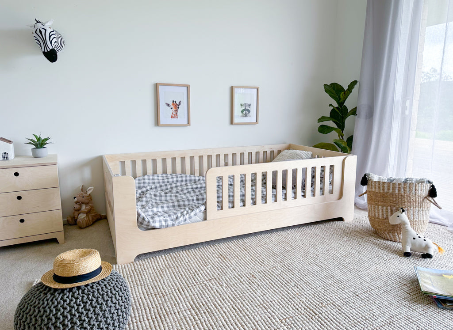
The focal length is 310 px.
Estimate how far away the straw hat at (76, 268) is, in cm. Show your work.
Edges: (41, 280), (112, 266)
Physical span: about 28.7 cm
Apparent span = sqrt((112 - 41)^2 + (280 - 266)^2) = 72 px
Distance from the camera = focal length * physical span / apparent span = 310 * 28.7 / 72 = 123.6 cm
